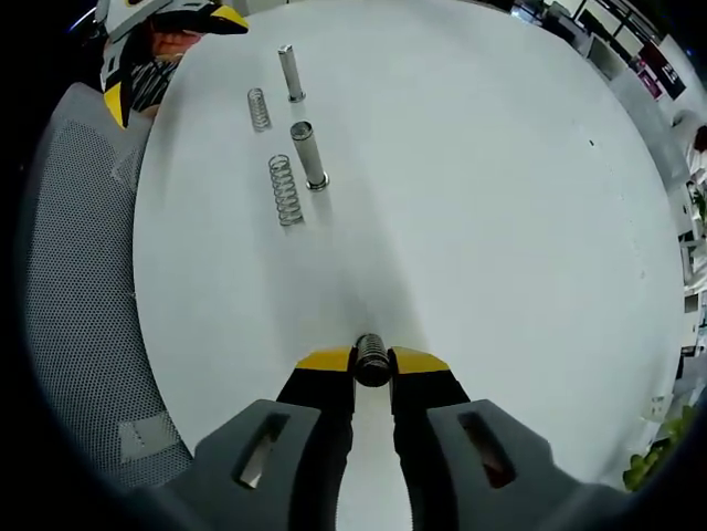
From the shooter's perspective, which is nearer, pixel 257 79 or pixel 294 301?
pixel 294 301

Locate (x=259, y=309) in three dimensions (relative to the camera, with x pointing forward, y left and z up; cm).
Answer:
(14.0, 6.8, -3.5)

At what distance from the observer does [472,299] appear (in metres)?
0.15

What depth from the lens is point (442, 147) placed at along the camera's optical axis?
18.1 cm

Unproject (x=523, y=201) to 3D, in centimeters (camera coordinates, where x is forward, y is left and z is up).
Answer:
(17.3, -14.5, 4.9)

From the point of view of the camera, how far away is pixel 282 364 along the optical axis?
0.13 m

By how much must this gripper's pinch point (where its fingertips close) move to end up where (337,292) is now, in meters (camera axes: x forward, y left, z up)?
(0.020, 0.020, 0.039)

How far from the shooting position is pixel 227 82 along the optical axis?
0.20 metres

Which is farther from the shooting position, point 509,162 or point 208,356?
point 509,162

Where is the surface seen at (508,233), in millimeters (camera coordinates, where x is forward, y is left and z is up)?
(163, -118, 18)

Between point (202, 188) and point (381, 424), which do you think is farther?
point (202, 188)

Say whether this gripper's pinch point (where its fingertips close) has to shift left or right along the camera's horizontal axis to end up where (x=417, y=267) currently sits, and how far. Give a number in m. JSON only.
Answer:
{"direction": "right", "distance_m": 0.032}

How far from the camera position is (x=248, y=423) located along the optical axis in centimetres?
5.0

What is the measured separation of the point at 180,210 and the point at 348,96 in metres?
0.19

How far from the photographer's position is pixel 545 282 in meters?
0.15

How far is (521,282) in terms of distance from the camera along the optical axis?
0.501 ft

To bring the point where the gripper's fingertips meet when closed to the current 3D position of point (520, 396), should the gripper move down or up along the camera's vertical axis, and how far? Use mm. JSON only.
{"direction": "down", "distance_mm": 49}

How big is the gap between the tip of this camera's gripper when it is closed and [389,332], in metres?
0.02

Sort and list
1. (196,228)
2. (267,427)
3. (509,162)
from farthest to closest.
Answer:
(509,162) > (196,228) > (267,427)

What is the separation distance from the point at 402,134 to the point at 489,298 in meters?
0.15

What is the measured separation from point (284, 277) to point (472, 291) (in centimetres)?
12.8

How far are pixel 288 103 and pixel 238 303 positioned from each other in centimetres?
19.0

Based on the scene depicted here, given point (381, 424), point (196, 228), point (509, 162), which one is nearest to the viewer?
point (381, 424)

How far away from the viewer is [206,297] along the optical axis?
140mm

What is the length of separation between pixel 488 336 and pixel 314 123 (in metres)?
0.22

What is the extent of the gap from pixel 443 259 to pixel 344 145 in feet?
0.39

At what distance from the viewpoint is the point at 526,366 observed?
5.32 inches
